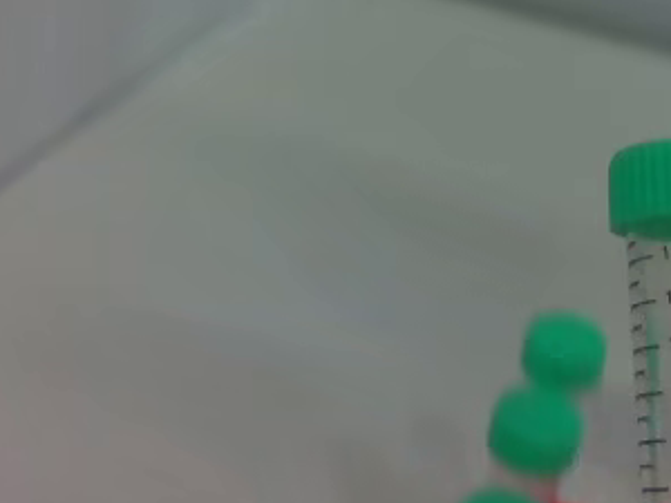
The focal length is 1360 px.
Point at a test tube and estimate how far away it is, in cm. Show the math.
Position in the image: (533, 439)
Edge pixels: (491, 420), (573, 461)
Apparent size = √((573 − 491)² + (461 − 420)²) = 92 px
Real size ≈ 2.0 cm
Depth = focal length × real size ÷ apparent size = 1360 × 2.0 ÷ 92 = 29.6 cm
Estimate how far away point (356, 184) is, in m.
0.615
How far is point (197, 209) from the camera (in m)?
0.575
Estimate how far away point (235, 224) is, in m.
0.570
